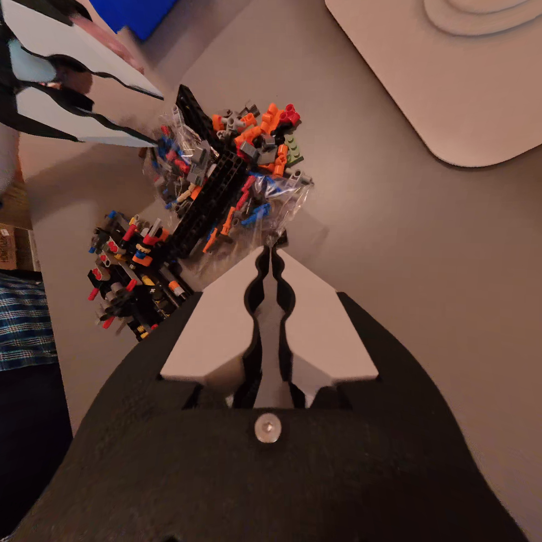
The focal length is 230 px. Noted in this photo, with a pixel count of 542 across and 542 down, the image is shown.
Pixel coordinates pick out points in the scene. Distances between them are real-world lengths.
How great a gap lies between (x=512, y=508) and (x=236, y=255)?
21.8 cm

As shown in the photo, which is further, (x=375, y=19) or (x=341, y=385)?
(x=375, y=19)

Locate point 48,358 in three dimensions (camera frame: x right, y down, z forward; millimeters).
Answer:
(-266, 104, 272)

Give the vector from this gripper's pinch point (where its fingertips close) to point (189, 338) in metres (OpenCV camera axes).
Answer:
(-0.027, 0.037, -0.078)

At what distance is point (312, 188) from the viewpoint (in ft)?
0.60

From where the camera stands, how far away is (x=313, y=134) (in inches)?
7.44

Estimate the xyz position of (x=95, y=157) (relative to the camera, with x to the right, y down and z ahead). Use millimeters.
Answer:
(-242, -156, 313)

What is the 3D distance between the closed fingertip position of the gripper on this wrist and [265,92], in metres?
0.17

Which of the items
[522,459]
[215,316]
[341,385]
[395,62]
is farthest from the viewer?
[395,62]

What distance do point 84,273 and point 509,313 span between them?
1.295ft

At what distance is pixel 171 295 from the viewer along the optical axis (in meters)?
0.19

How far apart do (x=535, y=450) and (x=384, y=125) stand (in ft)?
0.69

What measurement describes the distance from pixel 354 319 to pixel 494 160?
143mm

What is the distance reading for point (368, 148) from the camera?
17.0cm

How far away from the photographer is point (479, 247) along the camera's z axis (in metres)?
0.13

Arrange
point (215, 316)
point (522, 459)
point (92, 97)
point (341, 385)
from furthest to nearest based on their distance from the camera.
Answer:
point (92, 97) > point (522, 459) > point (215, 316) > point (341, 385)

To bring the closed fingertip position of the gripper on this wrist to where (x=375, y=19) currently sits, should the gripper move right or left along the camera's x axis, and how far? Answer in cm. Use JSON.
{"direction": "right", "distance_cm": 8.2}

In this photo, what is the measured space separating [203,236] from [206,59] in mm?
210

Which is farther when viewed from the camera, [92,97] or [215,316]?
[92,97]

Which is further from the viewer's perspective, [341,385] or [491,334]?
[491,334]

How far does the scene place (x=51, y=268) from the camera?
313 mm

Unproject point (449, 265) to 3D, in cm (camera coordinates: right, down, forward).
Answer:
(10.9, -0.4, 13.9)

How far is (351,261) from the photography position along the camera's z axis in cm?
16.2

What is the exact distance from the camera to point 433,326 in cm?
13.7

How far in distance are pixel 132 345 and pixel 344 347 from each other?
23.5cm

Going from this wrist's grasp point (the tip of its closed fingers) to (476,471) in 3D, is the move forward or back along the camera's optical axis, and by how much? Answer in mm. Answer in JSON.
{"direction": "back", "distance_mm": 106}

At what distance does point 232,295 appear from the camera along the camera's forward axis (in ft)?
0.30
